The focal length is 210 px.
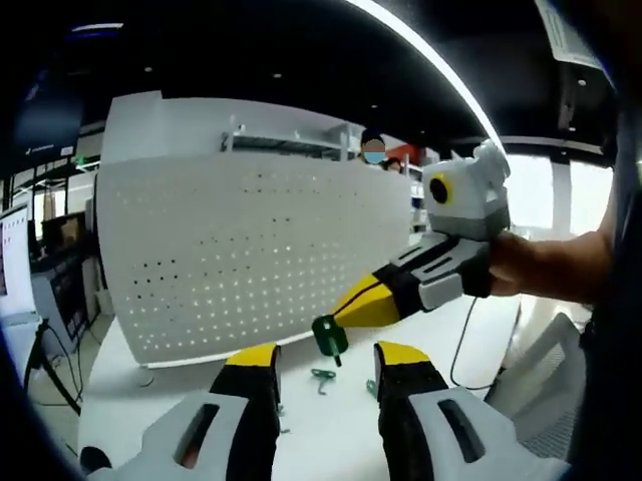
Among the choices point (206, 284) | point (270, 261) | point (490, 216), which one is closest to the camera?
point (490, 216)

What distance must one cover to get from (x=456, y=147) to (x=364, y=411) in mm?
5868

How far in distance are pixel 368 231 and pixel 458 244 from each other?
343 mm

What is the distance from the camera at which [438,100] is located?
2512mm

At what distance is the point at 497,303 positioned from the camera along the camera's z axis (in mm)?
518

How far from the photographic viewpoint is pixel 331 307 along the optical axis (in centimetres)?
46.8

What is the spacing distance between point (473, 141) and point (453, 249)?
5.52 meters

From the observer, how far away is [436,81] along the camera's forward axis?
2015 millimetres

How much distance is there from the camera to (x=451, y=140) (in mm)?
4009

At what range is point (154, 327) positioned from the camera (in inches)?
10.36

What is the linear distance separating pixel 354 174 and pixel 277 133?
107.27 inches

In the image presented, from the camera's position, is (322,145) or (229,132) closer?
(229,132)

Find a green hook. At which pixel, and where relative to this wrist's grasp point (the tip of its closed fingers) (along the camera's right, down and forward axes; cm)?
(330, 339), offset (0.7, 2.2, 3.1)

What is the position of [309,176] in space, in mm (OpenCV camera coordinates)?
(-28, -128, 382)

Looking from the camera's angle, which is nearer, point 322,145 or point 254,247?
point 254,247

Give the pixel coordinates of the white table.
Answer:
(150,411)

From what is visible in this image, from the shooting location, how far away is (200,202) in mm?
286

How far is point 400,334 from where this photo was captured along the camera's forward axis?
17.42 inches

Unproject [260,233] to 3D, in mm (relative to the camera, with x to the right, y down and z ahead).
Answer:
(-109, -20, 351)

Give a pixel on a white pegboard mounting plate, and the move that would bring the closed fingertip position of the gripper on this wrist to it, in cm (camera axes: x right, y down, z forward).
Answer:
(242,251), offset (-13.5, -4.2, 21.5)
